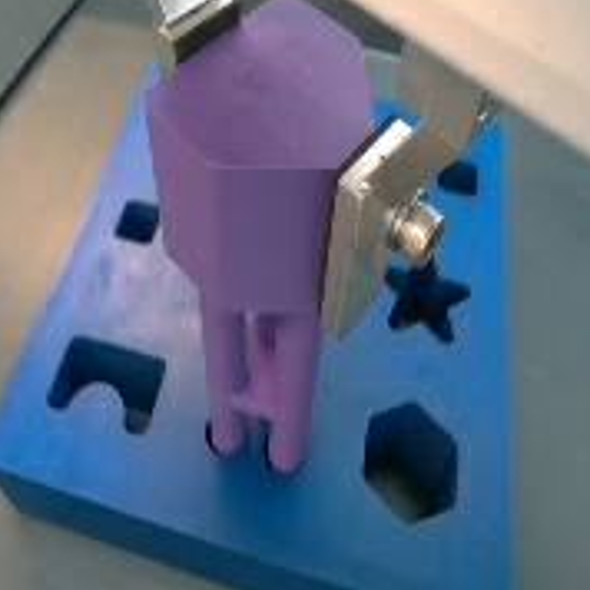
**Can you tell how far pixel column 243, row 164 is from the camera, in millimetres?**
118 mm.

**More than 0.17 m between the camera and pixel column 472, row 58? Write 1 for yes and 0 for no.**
0

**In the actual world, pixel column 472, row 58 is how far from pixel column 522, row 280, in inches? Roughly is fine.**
11 in.

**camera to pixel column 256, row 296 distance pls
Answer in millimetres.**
142 mm.

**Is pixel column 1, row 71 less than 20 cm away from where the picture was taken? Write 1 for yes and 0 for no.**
0

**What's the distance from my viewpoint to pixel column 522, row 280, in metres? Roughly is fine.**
0.34 m.

